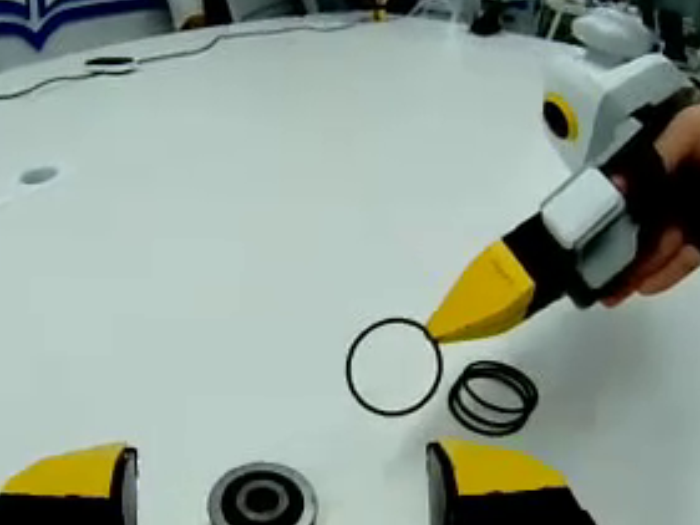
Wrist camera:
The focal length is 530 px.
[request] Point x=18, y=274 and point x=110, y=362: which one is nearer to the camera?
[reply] Point x=110, y=362 is closer to the camera.
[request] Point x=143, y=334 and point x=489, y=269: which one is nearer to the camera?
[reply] Point x=489, y=269 is closer to the camera.
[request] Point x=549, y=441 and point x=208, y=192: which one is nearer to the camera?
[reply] Point x=549, y=441 is closer to the camera.
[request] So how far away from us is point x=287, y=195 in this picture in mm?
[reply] I'd estimate 451 millimetres.
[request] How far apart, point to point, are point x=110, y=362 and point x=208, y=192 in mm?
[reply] The distance is about 214 millimetres.
